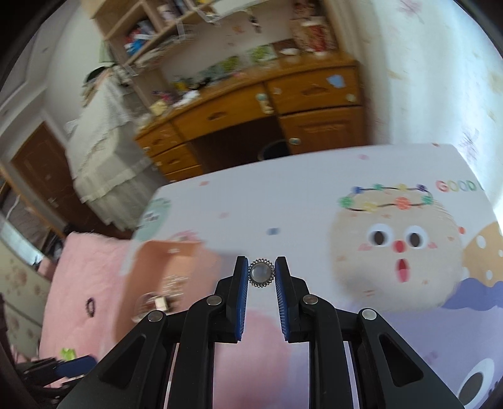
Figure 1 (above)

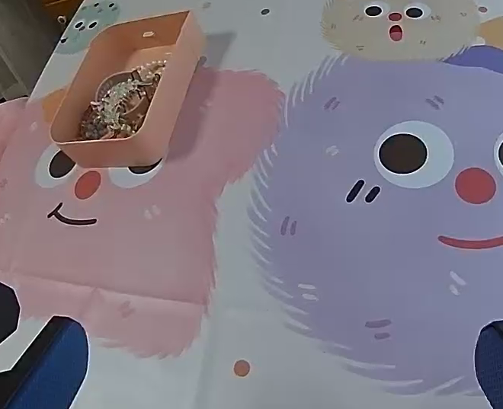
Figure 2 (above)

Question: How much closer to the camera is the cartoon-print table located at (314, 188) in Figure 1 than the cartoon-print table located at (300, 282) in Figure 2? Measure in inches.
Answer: 4.2 inches

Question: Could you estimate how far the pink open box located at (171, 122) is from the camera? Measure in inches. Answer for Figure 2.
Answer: 18.3 inches

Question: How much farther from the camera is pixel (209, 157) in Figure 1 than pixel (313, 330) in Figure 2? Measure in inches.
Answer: 28.1 inches

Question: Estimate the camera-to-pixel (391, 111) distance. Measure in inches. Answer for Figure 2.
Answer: 15.9 inches

